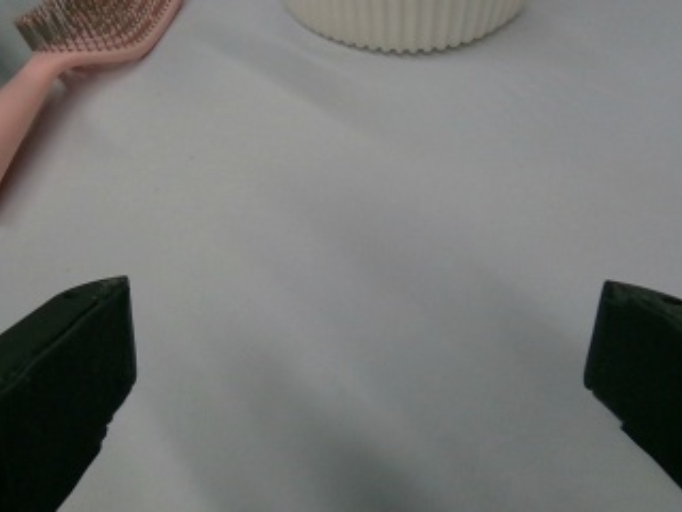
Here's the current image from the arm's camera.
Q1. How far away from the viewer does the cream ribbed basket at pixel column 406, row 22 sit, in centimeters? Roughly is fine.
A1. 23 centimeters

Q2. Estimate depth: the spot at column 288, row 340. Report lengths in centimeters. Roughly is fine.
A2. 16 centimeters

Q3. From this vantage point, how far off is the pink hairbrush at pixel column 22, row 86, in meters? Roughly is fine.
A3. 0.22 meters

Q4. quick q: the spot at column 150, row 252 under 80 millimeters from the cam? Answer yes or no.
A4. No

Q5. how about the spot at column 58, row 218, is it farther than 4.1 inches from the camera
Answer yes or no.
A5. Yes

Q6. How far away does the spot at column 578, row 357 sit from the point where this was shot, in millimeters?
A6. 146 millimeters

